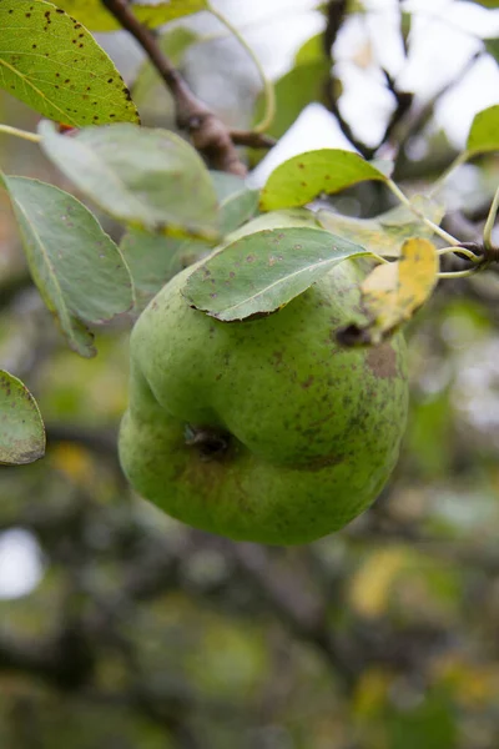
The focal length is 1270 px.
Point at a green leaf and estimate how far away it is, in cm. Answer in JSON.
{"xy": [265, 271], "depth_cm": 33.5}
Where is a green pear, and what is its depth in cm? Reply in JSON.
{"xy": [262, 415], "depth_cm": 35.0}
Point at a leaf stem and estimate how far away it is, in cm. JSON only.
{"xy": [421, 215], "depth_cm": 36.6}
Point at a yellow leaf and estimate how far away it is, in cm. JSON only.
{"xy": [399, 287], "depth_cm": 29.3}
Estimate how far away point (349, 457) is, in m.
0.361
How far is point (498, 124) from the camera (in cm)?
40.7
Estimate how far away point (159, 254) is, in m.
0.406
